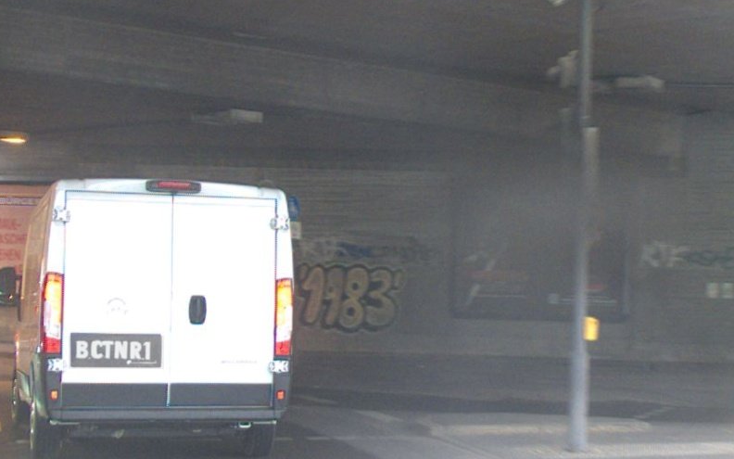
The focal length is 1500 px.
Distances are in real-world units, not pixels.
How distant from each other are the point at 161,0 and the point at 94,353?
21.3 feet

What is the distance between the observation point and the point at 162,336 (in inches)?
458

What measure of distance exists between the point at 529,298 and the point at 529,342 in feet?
3.00

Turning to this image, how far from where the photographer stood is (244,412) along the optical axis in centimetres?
1162

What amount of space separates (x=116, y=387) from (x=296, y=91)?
14125mm

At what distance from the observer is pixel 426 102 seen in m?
27.1

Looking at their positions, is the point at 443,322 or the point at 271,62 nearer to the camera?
the point at 271,62

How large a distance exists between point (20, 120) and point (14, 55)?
762 cm

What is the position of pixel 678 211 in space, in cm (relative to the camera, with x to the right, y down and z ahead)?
(654, -35, 3117)

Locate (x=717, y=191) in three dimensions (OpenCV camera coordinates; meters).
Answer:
(7.34, -0.75, 31.00)

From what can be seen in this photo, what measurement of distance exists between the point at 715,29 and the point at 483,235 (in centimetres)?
1524

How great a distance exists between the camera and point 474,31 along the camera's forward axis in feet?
59.6

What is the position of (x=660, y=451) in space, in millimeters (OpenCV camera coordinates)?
(2603, 1872, 13153)

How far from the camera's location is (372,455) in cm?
1292

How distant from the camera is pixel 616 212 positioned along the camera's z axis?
31.5 m

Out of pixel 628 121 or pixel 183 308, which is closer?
pixel 183 308

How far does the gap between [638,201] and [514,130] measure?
4.35 metres

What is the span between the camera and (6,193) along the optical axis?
116 feet

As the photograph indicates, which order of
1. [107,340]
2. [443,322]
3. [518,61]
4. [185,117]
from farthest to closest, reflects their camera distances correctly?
[443,322] > [185,117] > [518,61] > [107,340]

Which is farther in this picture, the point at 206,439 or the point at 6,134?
the point at 6,134

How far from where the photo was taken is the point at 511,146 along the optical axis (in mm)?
31146

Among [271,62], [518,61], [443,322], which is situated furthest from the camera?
[443,322]

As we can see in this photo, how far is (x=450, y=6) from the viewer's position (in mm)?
16360
